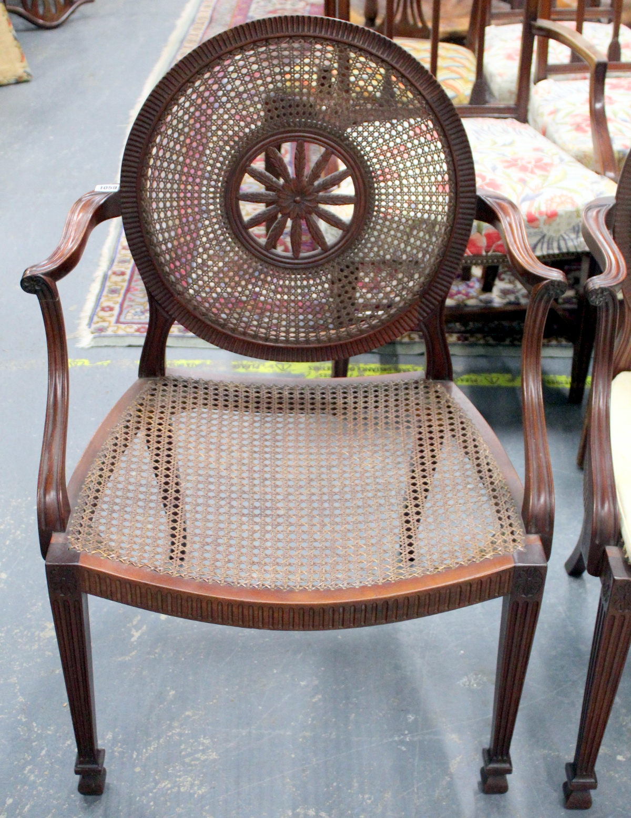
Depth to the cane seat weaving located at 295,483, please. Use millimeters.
1562 mm
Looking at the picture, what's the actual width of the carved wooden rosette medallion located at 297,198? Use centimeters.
18.3 cm
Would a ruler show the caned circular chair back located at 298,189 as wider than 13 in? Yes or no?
yes
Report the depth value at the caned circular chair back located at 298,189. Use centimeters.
163.6 cm
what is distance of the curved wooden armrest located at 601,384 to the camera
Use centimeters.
153.4 cm
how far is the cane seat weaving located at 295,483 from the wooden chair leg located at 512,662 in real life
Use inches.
13.5 in
